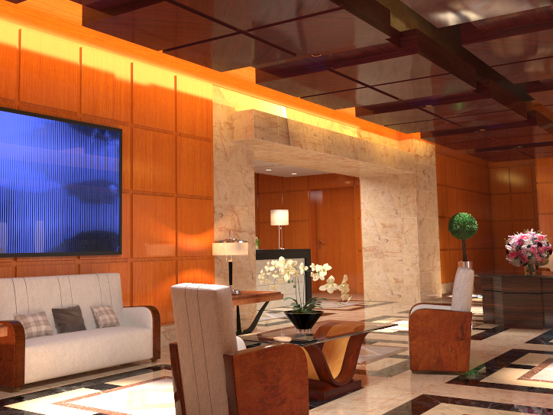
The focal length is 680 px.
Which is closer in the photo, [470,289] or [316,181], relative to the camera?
[470,289]

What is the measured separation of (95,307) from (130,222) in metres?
1.34

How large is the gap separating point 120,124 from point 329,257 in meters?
10.6

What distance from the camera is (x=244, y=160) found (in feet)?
32.8

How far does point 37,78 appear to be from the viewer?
269 inches

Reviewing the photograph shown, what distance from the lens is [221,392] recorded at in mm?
4038

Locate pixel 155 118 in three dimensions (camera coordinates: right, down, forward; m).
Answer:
(-1.51, -1.10, 8.33)

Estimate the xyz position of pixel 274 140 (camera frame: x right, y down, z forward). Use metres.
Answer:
(-0.03, -1.00, 10.06)

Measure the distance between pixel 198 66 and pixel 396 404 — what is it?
558 centimetres

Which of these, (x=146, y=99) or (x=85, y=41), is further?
(x=146, y=99)

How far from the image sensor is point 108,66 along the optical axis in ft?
25.3

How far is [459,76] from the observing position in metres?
8.69

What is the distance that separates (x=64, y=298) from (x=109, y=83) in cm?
256

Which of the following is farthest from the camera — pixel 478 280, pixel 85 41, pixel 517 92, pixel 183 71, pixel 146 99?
pixel 478 280

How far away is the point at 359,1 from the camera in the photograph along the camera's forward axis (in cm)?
626

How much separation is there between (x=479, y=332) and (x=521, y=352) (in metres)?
1.82

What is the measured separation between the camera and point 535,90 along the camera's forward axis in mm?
9586

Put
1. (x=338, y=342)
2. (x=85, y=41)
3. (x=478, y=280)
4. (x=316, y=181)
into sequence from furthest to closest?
(x=478, y=280) > (x=316, y=181) > (x=85, y=41) > (x=338, y=342)

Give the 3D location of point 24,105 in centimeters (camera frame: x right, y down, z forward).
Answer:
(-256, -104, 672)

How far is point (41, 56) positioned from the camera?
22.6 ft

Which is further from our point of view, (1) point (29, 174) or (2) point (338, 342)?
(1) point (29, 174)

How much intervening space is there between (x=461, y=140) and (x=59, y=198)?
9219 millimetres

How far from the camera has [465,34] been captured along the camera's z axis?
7197 millimetres
